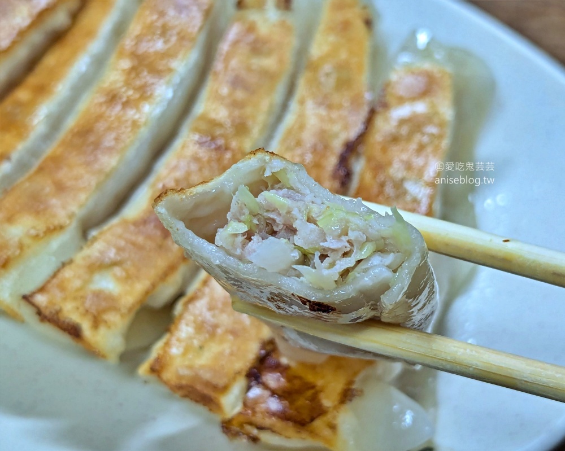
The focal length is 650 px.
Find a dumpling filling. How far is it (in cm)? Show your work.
Position in the image: (309, 236)
Edges: (228, 219), (406, 254)
Size in the image = √((406 - 228)² + (254 - 219)²) = 181 px
Physical size ≈ 2.6 cm
Depth = focal length × physical size / size in the image = 650 × 2.6 / 181 = 9.3 cm
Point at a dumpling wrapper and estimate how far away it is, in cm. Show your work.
Position in the image: (287, 290)
Edges: (158, 197), (436, 301)
Size in the image = √((436 - 158)² + (301 - 197)²) = 297 px
Physical size ≈ 4.3 cm
Depth = focal length × physical size / size in the image = 650 × 4.3 / 297 = 9.4 cm
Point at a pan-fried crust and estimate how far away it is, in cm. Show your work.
Position in the image: (186, 165)
Edges: (73, 337), (285, 21)
Size in the image = √((285 - 73)² + (337 - 21)²) = 381 px
Physical size ≈ 8.4 cm
Depth = focal length × physical size / size in the image = 650 × 8.4 / 381 = 14.3 cm
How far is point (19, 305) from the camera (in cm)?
13.6
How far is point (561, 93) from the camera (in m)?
0.142
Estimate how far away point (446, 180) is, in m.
0.147
